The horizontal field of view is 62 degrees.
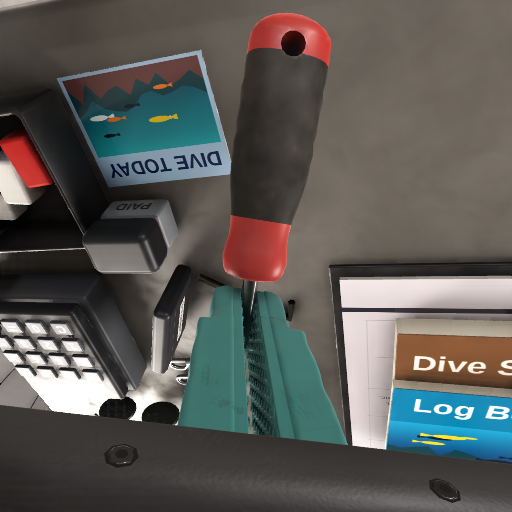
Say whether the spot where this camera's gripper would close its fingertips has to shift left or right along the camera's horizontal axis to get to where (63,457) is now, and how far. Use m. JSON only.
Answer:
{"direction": "left", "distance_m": 0.022}

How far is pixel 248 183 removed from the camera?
159 millimetres

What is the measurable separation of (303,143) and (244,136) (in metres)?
0.022

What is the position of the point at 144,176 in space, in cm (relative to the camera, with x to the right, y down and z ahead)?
(-10.1, -7.2, 38.5)

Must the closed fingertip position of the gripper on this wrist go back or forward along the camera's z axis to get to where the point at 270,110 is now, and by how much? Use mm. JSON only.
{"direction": "back", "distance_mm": 29}

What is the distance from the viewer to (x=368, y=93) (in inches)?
12.00

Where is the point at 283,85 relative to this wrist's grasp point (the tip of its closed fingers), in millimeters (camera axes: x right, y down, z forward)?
(15, -87, -30)

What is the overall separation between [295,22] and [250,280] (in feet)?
0.315

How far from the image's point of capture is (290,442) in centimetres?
7.2

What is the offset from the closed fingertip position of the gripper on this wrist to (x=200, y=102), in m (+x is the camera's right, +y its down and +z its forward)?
(-0.038, -0.145, 0.147)

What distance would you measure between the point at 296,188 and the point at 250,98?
0.122 feet

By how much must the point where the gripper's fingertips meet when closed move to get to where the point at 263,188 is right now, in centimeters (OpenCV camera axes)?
(0.8, -5.1, -2.5)

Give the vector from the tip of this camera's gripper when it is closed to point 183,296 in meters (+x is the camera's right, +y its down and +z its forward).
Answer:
(-0.068, 0.016, 0.248)

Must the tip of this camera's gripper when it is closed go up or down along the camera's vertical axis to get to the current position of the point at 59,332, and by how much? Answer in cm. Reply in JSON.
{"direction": "down", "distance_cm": 5.7}

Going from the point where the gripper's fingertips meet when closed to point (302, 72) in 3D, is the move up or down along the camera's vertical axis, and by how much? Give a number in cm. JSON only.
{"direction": "up", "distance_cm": 9.2}

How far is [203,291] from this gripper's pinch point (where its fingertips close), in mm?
290

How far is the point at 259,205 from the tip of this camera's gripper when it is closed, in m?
0.051

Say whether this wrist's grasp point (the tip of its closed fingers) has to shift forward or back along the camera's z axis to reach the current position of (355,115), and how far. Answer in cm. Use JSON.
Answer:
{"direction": "forward", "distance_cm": 13.2}

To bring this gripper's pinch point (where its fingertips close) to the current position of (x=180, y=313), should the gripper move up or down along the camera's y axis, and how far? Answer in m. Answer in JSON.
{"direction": "down", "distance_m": 0.034}

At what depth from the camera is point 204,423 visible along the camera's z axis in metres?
0.089
